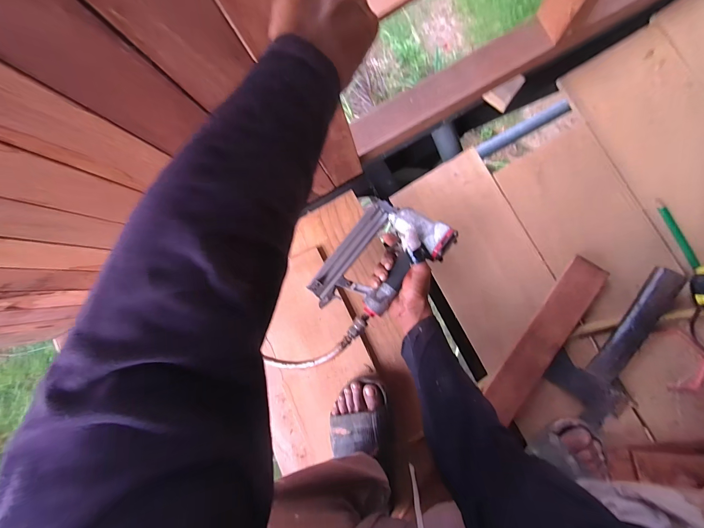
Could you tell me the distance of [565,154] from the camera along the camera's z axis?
1.936 feet

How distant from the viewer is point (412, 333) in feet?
1.580

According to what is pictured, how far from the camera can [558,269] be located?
57.3cm

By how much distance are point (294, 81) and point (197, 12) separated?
0.099m

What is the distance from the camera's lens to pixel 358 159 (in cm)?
57.9

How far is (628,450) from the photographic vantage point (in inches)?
21.13

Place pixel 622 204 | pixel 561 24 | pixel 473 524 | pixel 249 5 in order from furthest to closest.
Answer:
pixel 622 204 > pixel 561 24 > pixel 473 524 > pixel 249 5

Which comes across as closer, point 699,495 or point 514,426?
point 699,495

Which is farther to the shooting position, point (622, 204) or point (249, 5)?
point (622, 204)

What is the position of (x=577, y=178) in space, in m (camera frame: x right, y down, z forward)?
(0.436, -0.165, 0.595)

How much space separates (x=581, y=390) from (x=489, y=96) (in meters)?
0.581

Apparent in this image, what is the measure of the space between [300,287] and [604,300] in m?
0.578

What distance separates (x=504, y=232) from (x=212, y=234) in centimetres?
57.9

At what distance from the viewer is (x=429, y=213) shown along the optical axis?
624mm

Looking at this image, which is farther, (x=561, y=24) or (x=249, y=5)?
(x=561, y=24)

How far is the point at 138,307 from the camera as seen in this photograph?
13.7cm

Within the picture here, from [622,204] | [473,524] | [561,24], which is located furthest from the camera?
[622,204]

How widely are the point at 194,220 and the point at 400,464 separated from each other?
0.631 meters

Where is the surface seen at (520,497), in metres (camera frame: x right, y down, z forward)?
(0.159, 0.221, 0.291)

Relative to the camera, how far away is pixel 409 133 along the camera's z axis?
0.607m

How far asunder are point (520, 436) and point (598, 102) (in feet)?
2.127

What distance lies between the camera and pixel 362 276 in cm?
63.5

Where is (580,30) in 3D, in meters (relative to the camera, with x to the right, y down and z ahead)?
(0.395, -0.404, 0.532)
